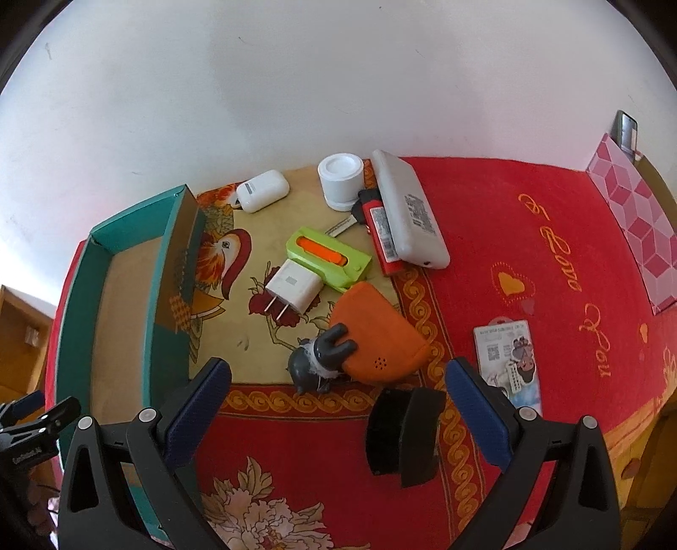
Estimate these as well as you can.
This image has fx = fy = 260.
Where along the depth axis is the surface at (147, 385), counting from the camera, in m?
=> About 0.132 meters.
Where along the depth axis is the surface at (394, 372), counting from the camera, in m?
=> About 0.146 meters.
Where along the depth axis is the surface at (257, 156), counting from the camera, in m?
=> About 0.254 meters.
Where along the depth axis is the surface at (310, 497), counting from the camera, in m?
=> About 0.138 meters.
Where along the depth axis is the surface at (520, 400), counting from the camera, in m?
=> About 0.148 meters.
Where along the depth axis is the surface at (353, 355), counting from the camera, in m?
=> About 0.152 meters.
